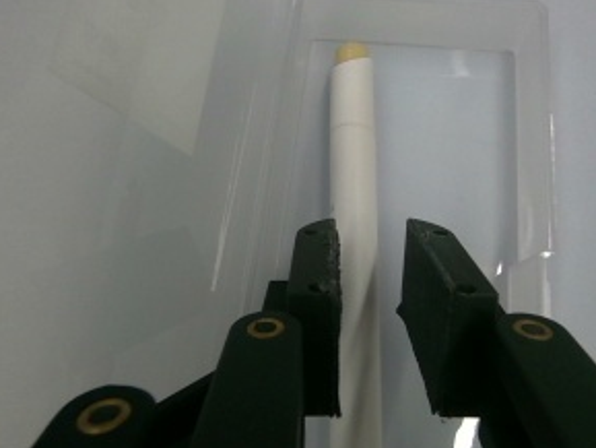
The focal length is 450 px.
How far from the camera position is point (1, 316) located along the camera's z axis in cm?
13.5

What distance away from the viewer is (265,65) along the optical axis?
14.8 centimetres

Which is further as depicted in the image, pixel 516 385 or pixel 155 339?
pixel 155 339

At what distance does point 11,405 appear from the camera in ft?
0.418

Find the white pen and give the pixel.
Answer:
(351, 155)

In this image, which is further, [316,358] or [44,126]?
[44,126]

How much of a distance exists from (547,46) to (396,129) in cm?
5.8

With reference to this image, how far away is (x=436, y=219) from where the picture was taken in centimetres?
12.7

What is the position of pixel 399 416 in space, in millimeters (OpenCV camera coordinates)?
(26, 50, 114)

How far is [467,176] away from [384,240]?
0.032m

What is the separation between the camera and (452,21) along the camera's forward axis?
0.146 m

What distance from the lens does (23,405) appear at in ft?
0.417

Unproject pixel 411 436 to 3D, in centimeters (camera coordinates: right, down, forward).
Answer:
(2.9, 5.5, 11.2)

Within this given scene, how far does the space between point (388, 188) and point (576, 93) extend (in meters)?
0.067

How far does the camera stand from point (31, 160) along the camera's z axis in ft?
0.488

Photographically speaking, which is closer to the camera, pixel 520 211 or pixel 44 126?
pixel 520 211

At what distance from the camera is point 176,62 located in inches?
5.77

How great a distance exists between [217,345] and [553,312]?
0.092 m

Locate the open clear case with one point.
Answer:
(524, 135)
